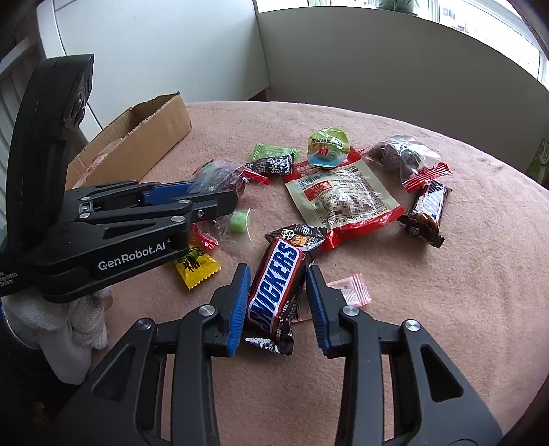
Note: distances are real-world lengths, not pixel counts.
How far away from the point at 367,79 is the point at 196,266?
71.4 cm

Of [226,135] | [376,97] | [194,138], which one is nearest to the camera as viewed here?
[226,135]

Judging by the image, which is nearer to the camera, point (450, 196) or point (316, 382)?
point (316, 382)

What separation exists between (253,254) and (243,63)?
68.6cm

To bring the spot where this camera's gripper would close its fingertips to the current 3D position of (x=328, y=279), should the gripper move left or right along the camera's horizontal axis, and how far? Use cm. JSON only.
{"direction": "right", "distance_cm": 3.3}

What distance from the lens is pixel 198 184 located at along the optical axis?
163mm

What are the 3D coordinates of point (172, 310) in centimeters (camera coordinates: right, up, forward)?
(-7.4, -6.8, 12.8)

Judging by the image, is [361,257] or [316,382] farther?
[361,257]

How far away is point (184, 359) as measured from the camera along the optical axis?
0.049 metres

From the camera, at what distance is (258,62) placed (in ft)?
2.034

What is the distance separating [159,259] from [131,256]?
0.014 metres

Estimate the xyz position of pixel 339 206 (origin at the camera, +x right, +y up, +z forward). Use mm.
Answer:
(46, 7, 146)

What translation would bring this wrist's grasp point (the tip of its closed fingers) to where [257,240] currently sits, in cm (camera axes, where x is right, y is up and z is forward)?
(-1.5, 1.9, 2.7)

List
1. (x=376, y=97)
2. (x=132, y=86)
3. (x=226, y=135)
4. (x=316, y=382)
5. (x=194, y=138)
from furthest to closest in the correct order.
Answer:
(x=376, y=97) > (x=132, y=86) > (x=194, y=138) > (x=226, y=135) > (x=316, y=382)

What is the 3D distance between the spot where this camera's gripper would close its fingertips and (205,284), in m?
0.053

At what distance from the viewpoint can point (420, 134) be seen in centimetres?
20.8

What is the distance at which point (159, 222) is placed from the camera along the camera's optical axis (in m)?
0.088

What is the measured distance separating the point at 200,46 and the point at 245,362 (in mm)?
652

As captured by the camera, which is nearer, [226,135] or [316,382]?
[316,382]

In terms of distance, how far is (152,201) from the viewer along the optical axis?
0.470 ft

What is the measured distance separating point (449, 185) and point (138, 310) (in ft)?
0.993

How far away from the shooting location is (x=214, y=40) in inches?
16.90

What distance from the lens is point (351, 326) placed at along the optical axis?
2.64 inches

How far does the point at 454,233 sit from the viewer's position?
12.9cm

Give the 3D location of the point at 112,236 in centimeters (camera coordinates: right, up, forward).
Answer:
(-7.3, -0.9, 7.4)

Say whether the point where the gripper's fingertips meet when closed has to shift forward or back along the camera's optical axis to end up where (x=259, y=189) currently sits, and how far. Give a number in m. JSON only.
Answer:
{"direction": "forward", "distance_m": 0.060}

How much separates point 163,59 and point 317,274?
1.785 ft
